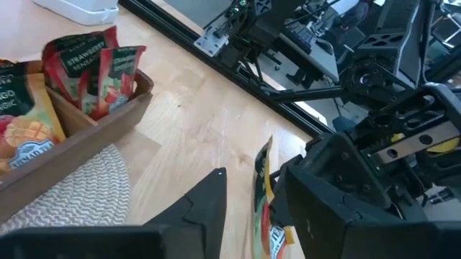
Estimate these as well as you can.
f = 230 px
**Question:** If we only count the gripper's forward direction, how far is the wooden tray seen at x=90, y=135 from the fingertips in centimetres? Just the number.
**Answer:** 8.4

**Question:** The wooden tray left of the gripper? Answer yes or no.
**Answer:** yes

